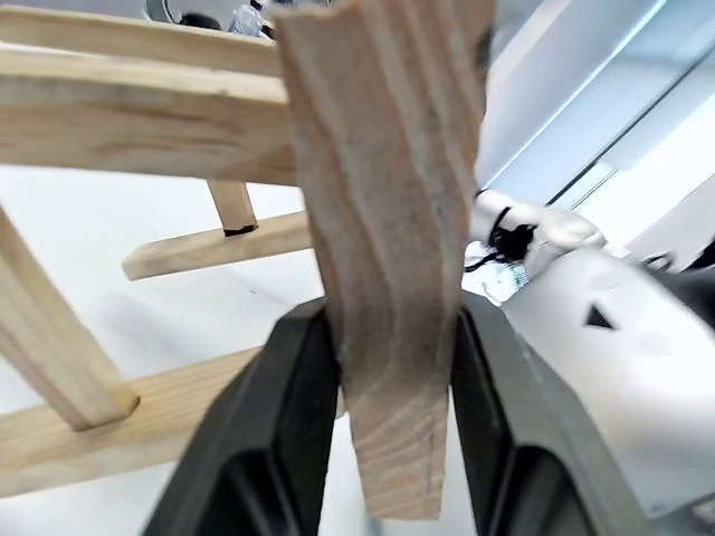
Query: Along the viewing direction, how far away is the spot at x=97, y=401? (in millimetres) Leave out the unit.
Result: 116
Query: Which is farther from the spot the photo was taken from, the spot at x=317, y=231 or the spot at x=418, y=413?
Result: spot at x=418, y=413
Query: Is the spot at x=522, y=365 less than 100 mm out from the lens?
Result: yes
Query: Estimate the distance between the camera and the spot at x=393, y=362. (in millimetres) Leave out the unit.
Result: 81
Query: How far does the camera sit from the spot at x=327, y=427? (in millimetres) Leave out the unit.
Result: 79
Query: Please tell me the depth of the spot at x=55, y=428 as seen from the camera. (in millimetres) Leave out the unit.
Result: 128
